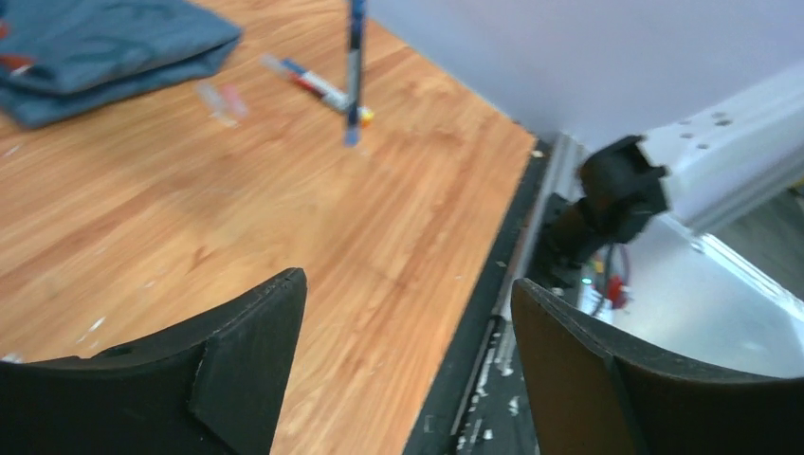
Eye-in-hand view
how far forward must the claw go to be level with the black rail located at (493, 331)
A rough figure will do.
About 10 centimetres

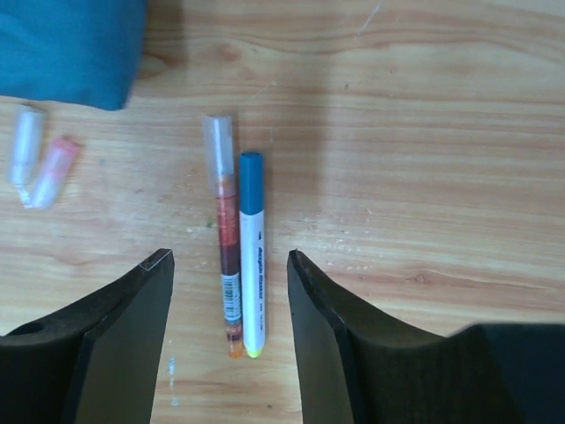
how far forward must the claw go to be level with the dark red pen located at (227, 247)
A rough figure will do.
About 4 centimetres

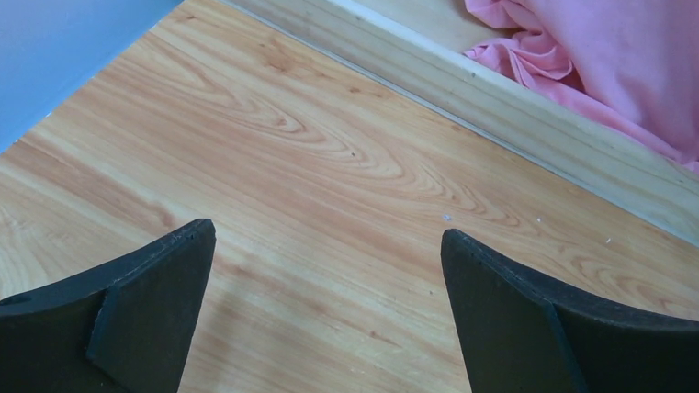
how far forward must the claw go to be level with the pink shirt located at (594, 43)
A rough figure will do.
About 23 centimetres

